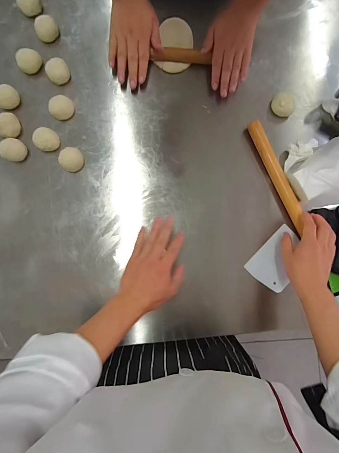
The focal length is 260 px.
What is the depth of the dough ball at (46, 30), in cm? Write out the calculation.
Edge pixels: (46, 14), (46, 43)
Real size ≈ 6.1 cm
Size in pixels = 43 - 14 = 29 px
Depth = focal length · real size / size in pixels = 260 · 6.1 / 29 = 54.7 cm
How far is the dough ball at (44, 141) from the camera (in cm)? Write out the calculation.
Edge pixels: (32, 139), (59, 139)
Real size ≈ 5.6 cm
Size in pixels = 59 - 32 = 27 px
Depth = focal length · real size / size in pixels = 260 · 5.6 / 27 = 53.9 cm
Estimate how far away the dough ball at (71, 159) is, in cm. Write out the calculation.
Edge pixels: (58, 159), (84, 159)
Real size ≈ 5.4 cm
Size in pixels = 84 - 58 = 26 px
Depth = focal length · real size / size in pixels = 260 · 5.4 / 26 = 54.0 cm
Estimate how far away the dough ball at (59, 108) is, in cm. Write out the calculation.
Edge pixels: (48, 107), (74, 107)
Real size ≈ 5.5 cm
Size in pixels = 74 - 48 = 26 px
Depth = focal length · real size / size in pixels = 260 · 5.5 / 26 = 55.0 cm
